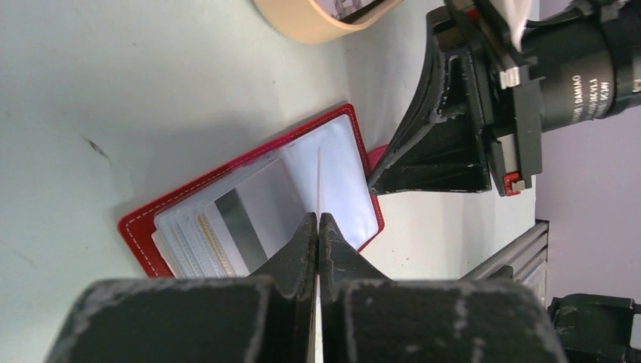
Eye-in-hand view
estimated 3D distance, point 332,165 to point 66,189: 14 cm.
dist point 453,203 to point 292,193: 23 cm.
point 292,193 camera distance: 18 cm.
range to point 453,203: 35 cm.
